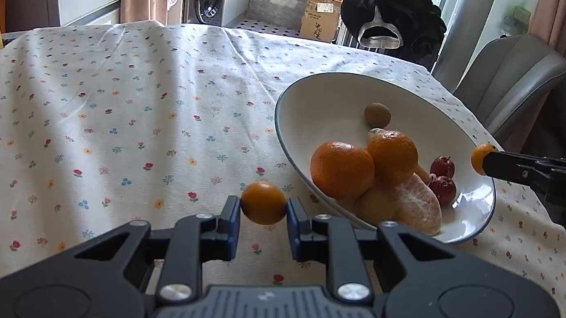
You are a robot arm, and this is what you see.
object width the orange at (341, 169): 0.042 m
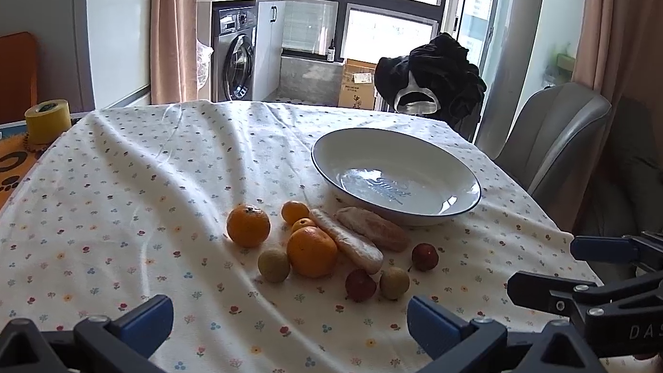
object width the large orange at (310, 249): 0.041 m
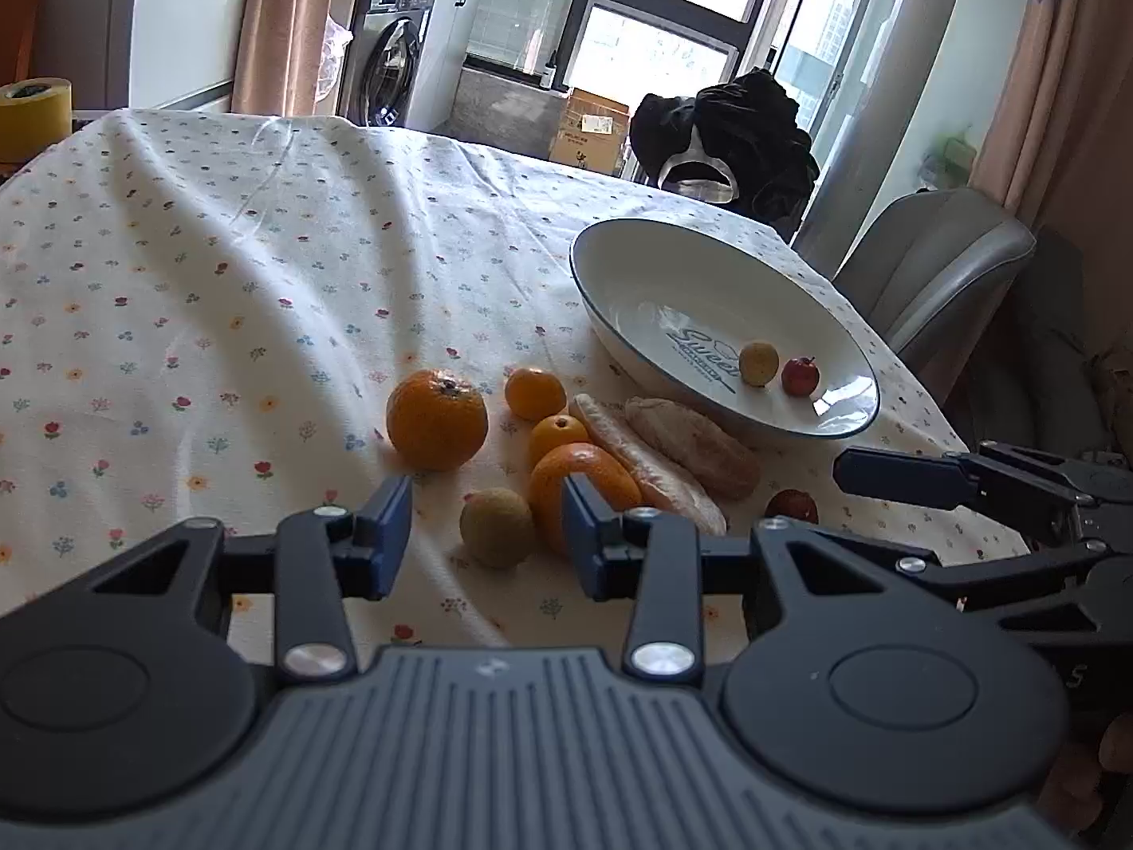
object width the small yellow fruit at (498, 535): 0.025 m
